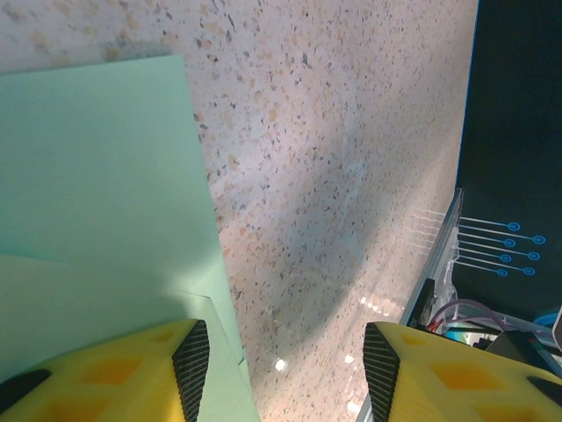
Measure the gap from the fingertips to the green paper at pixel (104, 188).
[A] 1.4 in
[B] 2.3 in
B

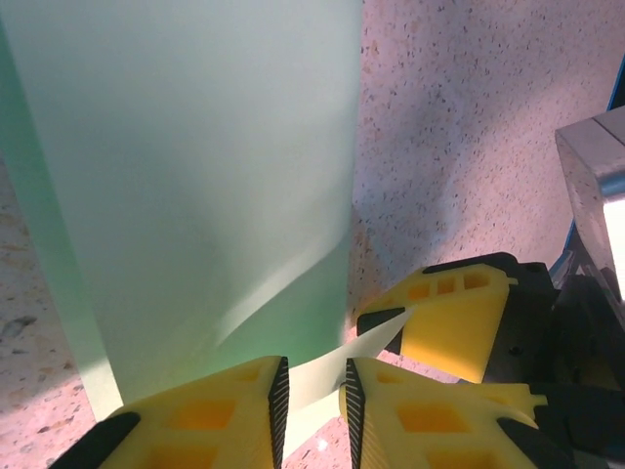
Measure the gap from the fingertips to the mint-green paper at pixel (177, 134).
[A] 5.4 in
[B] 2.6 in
B

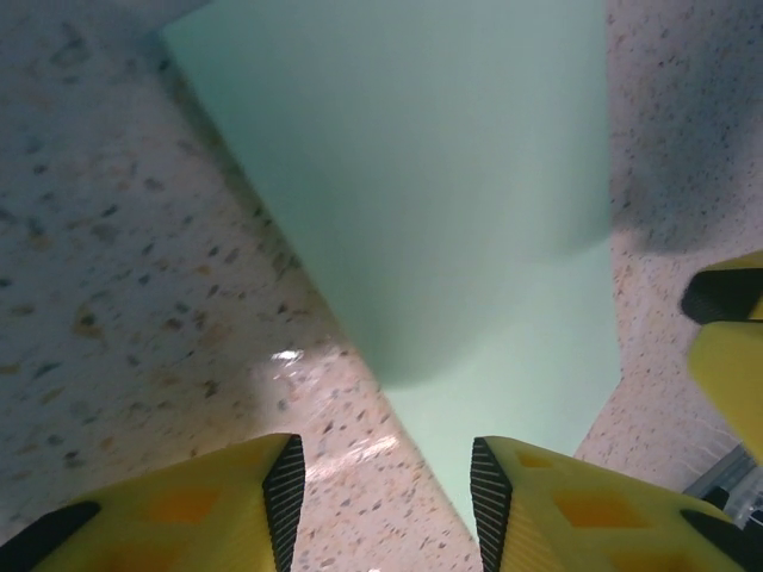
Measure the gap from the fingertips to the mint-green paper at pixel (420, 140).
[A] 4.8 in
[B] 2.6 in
B

